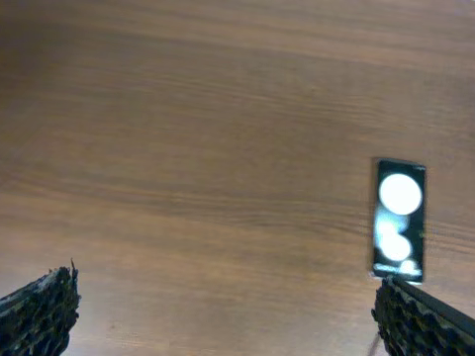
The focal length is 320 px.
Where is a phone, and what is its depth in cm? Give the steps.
Pixel: (401, 176)
Edge pixels: (373, 220), (424, 221)
Size in the image = √((424 − 373)² + (221 − 220)²) = 51 px
True size ≈ 7.1 cm
Distance from the camera = focal length × true size ÷ size in the image = 320 × 7.1 ÷ 51 = 44.5 cm
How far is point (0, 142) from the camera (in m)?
0.462
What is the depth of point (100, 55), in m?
0.499
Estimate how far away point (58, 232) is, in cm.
43.3
